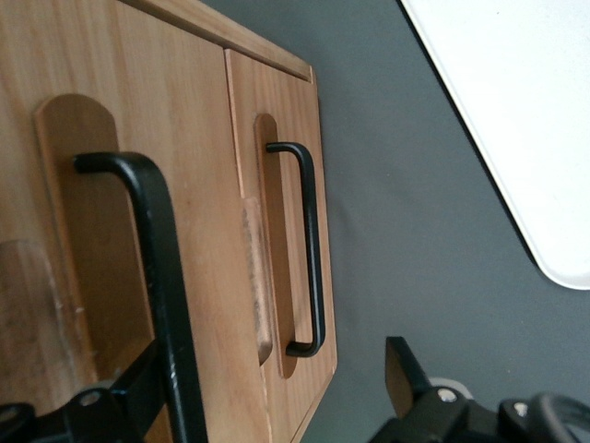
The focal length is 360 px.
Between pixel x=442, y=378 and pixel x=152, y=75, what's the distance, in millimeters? 392
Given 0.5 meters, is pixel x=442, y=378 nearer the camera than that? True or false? true
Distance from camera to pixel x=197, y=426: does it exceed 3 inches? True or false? true
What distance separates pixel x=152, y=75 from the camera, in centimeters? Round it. 16
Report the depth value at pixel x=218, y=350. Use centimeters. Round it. 20
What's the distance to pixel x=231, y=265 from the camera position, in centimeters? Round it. 22
